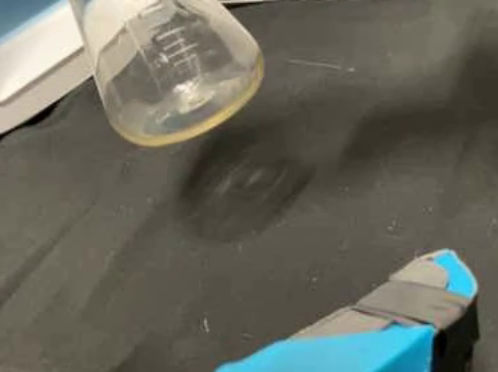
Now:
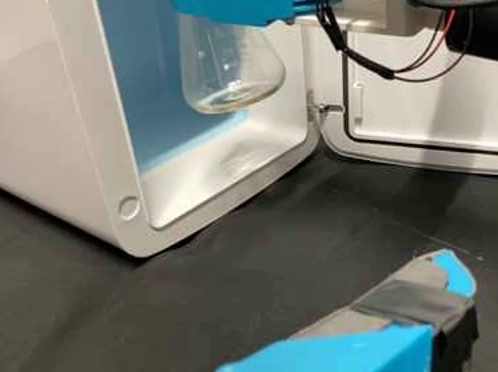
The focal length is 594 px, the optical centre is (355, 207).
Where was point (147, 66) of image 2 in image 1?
out of view
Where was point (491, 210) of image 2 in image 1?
[365, 22]
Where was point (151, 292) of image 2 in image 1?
[5, 168]
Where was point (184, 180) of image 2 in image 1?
[29, 54]
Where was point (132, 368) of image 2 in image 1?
out of view
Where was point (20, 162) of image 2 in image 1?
out of view
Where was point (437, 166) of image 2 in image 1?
out of view
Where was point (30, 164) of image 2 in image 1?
out of view
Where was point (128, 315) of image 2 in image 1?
out of view
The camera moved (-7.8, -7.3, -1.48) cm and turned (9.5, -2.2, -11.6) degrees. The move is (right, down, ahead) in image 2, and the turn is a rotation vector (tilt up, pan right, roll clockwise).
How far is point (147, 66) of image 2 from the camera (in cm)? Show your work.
In image 1: out of view, so can't triangulate
Depth: about 73.0 cm
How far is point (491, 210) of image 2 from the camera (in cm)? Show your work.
In image 1: (365, 22)
Lens distortion: small
Without the rotation = (365, 22) rotated by (-9.5, 2.2, 11.6) degrees = (413, 132)
Shift in x = 413 - 491 = -78 px
Pixels from centre = 413 - 355 = 58 px
Depth = (focal length * move right - pixels from centre * move ahead) / shift = (594 * (-7.8) - 58 * (-1.48)) / (-78) = (-4633.2 - (-85.84)) / (-78) = -4547.36 / (-78) = 58.3 cm
